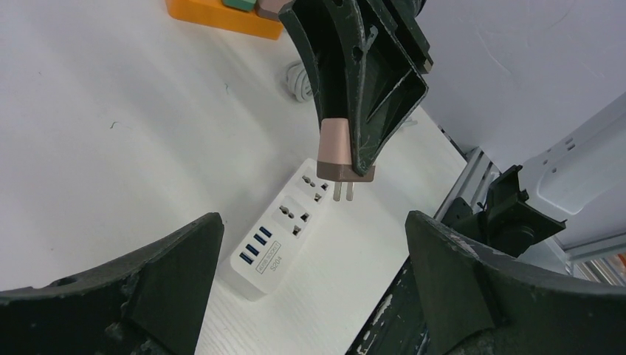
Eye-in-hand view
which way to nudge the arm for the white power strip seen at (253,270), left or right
left
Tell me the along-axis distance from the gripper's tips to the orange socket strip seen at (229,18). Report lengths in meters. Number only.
0.352
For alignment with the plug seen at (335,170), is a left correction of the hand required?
no
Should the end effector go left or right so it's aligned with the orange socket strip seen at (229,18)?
left
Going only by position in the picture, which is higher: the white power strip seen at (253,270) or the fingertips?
the fingertips
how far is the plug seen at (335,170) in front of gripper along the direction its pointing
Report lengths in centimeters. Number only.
6.5
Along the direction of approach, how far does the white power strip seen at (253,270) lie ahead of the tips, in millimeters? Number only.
30
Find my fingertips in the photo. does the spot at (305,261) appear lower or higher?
lower
